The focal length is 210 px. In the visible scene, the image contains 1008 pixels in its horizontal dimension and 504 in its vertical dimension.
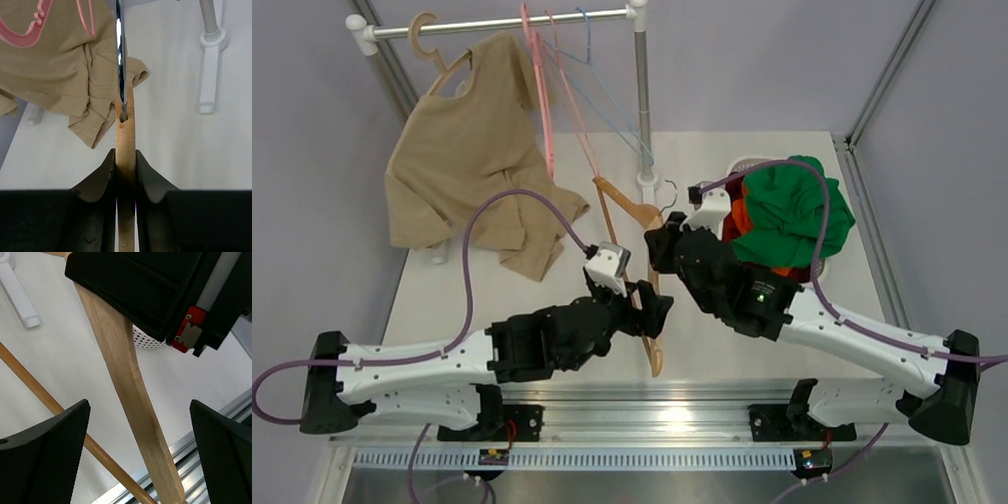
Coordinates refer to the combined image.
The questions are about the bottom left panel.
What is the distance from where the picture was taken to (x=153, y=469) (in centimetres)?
15.6

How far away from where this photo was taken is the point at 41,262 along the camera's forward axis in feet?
1.63

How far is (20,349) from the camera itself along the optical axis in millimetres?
394

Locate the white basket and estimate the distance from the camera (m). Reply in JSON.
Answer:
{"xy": [147, 342], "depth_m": 0.429}

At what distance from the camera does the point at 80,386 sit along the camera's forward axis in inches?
15.64

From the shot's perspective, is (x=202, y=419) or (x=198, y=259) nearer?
(x=198, y=259)

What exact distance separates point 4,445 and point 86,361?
35.4 cm

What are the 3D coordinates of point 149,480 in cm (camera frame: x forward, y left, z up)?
(36.2, -4.3, -18.4)

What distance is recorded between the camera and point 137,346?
0.46m

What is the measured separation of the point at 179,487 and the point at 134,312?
0.444ft

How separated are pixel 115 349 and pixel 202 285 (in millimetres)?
70

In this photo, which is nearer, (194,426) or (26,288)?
(194,426)

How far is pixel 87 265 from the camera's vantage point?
11.8 centimetres

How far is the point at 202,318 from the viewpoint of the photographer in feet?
0.26

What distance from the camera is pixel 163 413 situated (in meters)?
0.42

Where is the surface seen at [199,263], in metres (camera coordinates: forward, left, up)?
(0.076, -0.028, 0.044)

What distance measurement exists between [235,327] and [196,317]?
69.8 centimetres

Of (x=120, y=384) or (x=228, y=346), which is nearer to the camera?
(x=120, y=384)

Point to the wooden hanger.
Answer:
(123, 367)
